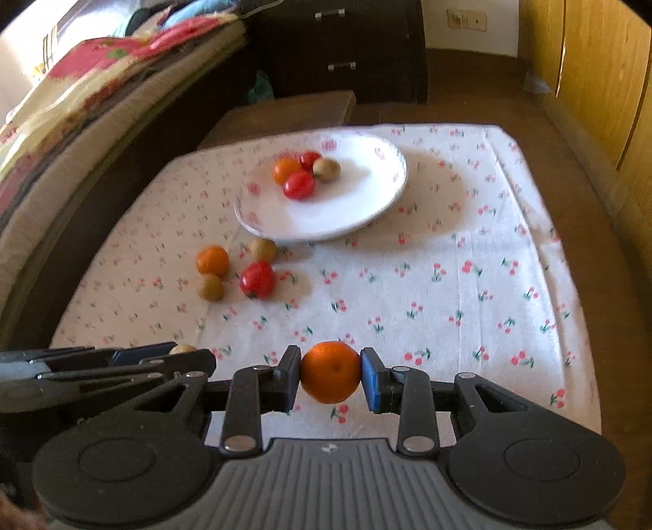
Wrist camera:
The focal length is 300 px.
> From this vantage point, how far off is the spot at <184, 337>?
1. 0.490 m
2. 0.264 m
2
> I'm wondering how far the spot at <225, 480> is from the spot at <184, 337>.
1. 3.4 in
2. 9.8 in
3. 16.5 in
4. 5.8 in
2
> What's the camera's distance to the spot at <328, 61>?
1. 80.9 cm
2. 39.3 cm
1
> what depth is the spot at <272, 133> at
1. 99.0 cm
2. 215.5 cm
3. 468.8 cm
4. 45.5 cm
4
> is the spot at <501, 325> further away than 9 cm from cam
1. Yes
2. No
1
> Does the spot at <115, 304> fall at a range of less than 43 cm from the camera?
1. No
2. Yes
2
